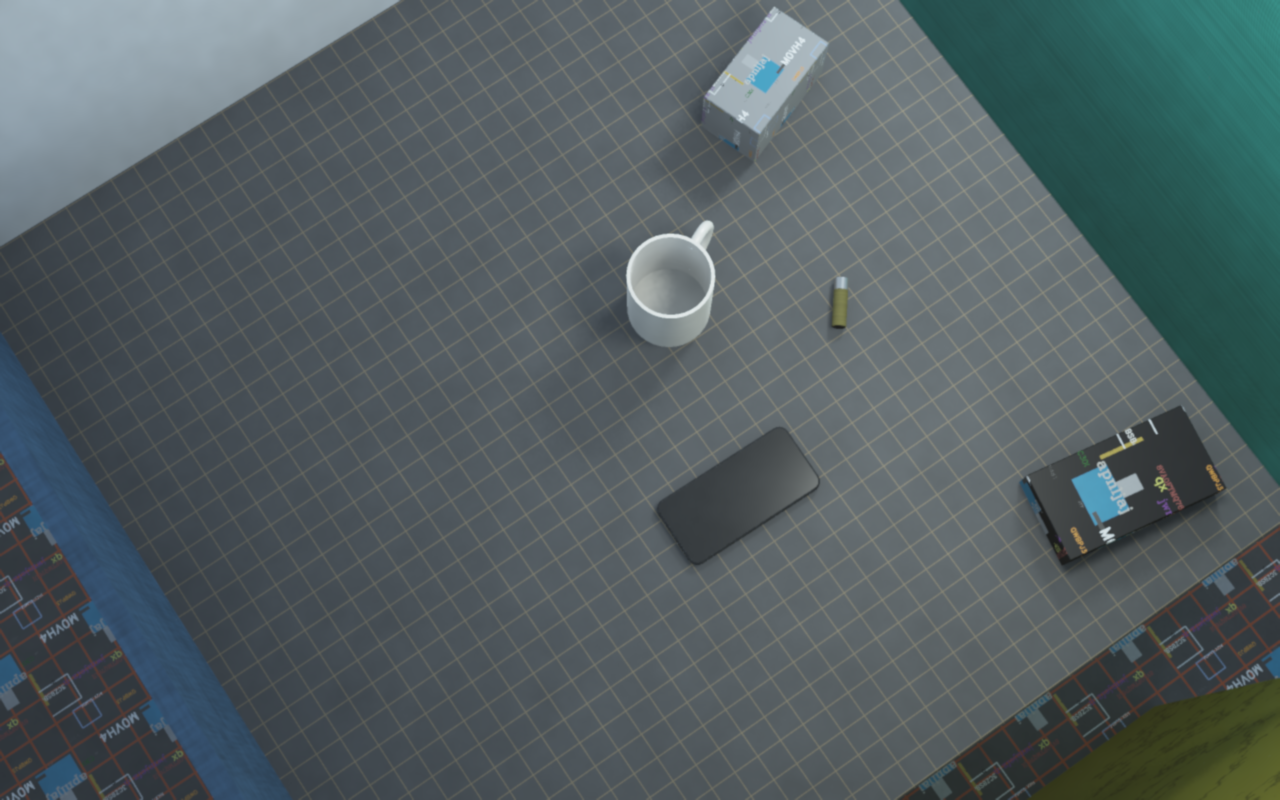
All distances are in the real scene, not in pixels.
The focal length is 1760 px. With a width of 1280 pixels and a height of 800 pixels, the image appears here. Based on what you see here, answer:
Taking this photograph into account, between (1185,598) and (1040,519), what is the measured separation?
3.192ft

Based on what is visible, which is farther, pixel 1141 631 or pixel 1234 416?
pixel 1141 631

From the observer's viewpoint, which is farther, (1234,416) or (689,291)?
(1234,416)

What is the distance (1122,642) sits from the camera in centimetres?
254.1

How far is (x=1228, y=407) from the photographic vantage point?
227.7 centimetres

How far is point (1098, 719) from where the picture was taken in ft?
8.252

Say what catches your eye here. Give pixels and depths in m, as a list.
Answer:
- phone (738, 495): 1.694 m
- mug (671, 287): 1.747 m

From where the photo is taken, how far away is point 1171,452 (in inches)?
66.06

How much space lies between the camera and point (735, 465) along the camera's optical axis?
170.1cm

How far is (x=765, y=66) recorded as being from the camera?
172.7 centimetres

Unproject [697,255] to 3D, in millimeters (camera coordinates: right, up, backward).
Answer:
(55, 137, -1678)

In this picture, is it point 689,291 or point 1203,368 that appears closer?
point 689,291

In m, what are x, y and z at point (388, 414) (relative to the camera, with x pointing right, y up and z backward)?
(-0.245, -0.014, -1.721)

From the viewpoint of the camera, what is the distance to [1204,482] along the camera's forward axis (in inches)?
65.79

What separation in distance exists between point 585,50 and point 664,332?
0.329 meters

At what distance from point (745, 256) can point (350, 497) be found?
17.92 inches

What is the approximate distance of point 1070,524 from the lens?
1661mm

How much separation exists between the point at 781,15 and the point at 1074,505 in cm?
55.5
